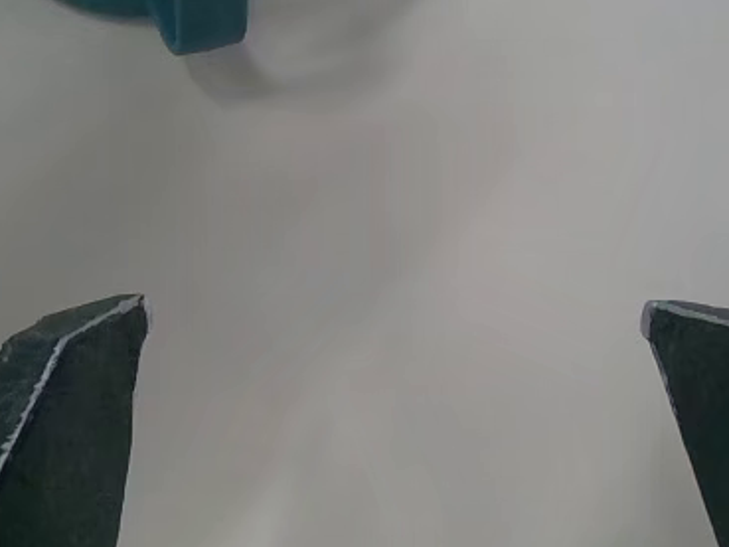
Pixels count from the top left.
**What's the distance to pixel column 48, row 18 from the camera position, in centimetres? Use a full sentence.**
Measured from the camera, pixel column 48, row 18 is 20.2 cm away.

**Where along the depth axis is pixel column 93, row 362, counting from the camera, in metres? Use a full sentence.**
Looking through the camera, pixel column 93, row 362 is about 0.081 m away.

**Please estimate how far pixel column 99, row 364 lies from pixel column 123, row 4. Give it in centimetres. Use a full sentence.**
The distance separating pixel column 99, row 364 and pixel column 123, row 4 is roughly 14.3 cm.

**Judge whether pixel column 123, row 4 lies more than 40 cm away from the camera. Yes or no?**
No.

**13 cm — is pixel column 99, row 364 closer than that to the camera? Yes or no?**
Yes.

